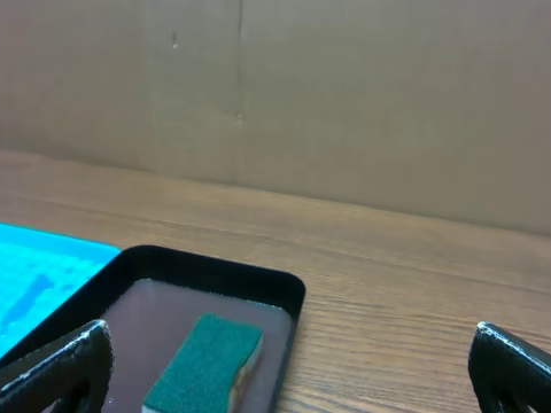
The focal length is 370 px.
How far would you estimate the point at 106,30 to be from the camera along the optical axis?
0.585 m

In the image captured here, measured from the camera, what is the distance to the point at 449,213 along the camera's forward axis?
24.05 inches

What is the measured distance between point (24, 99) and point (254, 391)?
2.202 ft

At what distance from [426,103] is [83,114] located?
1.883ft

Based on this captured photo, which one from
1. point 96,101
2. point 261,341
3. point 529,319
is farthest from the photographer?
point 96,101

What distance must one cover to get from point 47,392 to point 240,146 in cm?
57.2

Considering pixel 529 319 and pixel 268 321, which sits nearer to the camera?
pixel 268 321

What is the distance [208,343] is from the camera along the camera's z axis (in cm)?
29.0

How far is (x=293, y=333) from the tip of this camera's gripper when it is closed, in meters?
0.242

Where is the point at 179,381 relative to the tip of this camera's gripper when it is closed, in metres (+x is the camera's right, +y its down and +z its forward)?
(-0.069, 0.086, 0.162)

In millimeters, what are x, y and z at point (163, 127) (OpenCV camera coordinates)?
(-190, -134, 641)

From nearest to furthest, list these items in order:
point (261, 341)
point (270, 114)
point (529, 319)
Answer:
point (261, 341)
point (529, 319)
point (270, 114)

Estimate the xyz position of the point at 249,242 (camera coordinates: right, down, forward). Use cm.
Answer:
(-3.3, 4.7, 48.9)

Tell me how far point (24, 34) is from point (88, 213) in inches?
13.55

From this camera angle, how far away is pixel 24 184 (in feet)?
1.934

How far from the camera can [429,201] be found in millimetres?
608

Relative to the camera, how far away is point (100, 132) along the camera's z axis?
0.672m

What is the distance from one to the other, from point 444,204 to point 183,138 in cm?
45.4

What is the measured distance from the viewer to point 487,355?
85mm

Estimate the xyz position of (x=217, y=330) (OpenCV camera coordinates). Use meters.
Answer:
(-0.046, 0.101, 0.303)

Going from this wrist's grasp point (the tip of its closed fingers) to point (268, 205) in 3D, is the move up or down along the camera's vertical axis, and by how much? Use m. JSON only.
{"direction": "up", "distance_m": 0.035}

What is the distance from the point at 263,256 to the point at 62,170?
42.0 centimetres

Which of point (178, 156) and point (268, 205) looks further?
point (178, 156)

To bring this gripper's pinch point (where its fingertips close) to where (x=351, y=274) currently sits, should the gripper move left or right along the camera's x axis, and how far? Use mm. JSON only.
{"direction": "right", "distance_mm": 88}

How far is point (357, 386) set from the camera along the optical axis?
0.301 m

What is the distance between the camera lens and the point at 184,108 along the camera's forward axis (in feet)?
2.028

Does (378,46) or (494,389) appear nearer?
(494,389)
